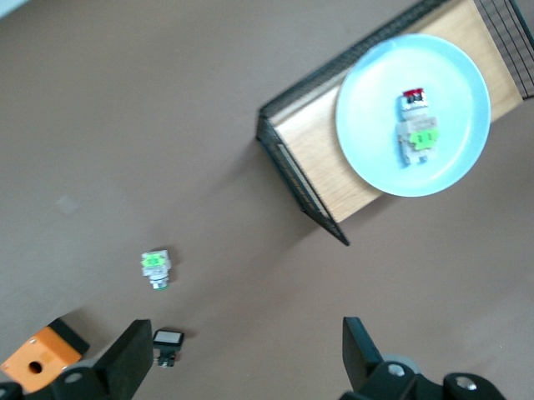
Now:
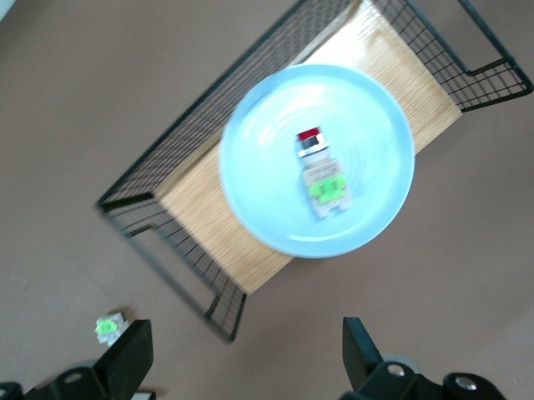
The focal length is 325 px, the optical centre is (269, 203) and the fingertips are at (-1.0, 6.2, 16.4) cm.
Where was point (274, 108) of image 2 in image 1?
[386, 67]
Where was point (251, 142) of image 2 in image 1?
[363, 91]
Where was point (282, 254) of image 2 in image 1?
[370, 192]
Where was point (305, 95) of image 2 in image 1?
[412, 61]
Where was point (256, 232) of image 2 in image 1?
[354, 168]
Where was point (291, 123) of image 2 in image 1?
[396, 82]
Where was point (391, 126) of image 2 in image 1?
[472, 99]
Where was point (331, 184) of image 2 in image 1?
[427, 135]
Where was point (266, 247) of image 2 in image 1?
[356, 185]
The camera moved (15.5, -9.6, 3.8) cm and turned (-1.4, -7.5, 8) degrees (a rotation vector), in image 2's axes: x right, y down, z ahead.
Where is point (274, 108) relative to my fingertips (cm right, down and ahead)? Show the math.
In image 1: (386, 67)
Lens distortion: small
Without the rotation = (386, 67) rotated by (1.4, 7.5, -8) degrees = (416, 31)
Parallax in x = 416 − 274 = 142 px
Pixels from centre = 416 − 269 = 147 px
Depth = (focal length × move right − pixels from centre × move ahead) / parallax = (325 × 15.5 − 147 × 3.8) / 142 = (5037.5 − 558.6) / 142 = 4478.9 / 142 = 31.5 cm
Right of the camera = (x − centre x) × depth / focal length = (274 − 269) × 31.5 / 325 = 0.5 cm
Down from the camera = (y − centre y) × depth / focal length = (108 − 203) × 31.5 / 325 = -9.2 cm
From the fingertips = (right, down, depth) − fingertips = (0.5, -9.2, 31.5) − (-1.0, 6.2, 16.4) = (1.5, -15.4, 15.1) cm
Between the fingers? no
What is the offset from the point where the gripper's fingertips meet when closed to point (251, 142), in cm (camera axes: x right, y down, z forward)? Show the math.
In image 1: (363, 91)
Lens distortion: small
Without the rotation = (363, 91) rotated by (1.4, 7.5, -8) degrees = (394, 61)
Parallax in x = 394 − 251 = 143 px
Pixels from centre = 394 − 269 = 125 px
Depth = (focal length × move right − pixels from centre × move ahead) / parallax = (325 × 15.5 − 125 × 3.8) / 143 = (5037.5 − 475) / 143 = 4562.5 / 143 = 31.9 cm
Right of the camera = (x − centre x) × depth / focal length = (251 − 269) × 31.9 / 325 = -1.8 cm
Down from the camera = (y − centre y) × depth / focal length = (142 − 203) × 31.9 / 325 = -6.0 cm
From the fingertips = (right, down, depth) − fingertips = (-1.8, -6.0, 31.9) − (-1.0, 6.2, 16.4) = (-0.8, -12.2, 15.5) cm
Between the fingers? no
